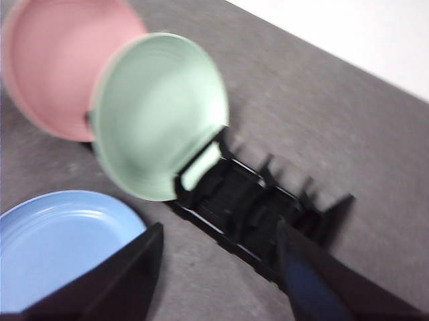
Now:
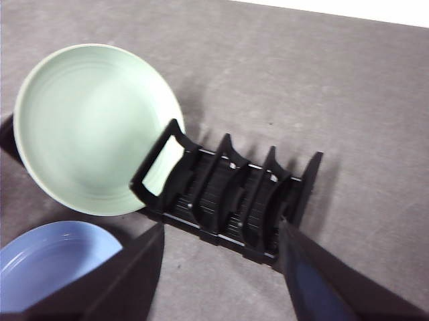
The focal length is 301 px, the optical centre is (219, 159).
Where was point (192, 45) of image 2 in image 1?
[240, 60]
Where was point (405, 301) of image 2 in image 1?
on the gripper
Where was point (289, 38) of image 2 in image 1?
[330, 82]
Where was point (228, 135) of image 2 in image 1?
[271, 156]
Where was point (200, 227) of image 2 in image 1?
[222, 232]
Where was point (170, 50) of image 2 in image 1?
[219, 58]
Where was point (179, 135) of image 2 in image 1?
[221, 141]
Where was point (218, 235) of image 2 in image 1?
[238, 245]
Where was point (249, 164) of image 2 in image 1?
[277, 186]
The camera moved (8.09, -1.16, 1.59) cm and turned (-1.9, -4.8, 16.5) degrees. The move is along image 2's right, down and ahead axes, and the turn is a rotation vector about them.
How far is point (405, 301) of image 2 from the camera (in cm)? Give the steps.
Match in image 1: it moves with the camera, so can't triangulate
Depth by eye: about 6.9 cm
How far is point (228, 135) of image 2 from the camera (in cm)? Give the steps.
Match in image 1: (271, 156)
Lens distortion: small
Corrected for the turn = (271, 156) rotated by (1.9, 4.8, -16.5) degrees = (293, 127)
Parallax in x = 293 - 228 = 65 px
Pixels from centre = 293 - 219 = 74 px
Depth = (focal length * move right - pixels from centre * move ahead) / parallax = (301 * 8.09 - 74 * 1.59) / 65 = (2435.09 - 117.66) / 65 = 2317.43 / 65 = 35.7 cm
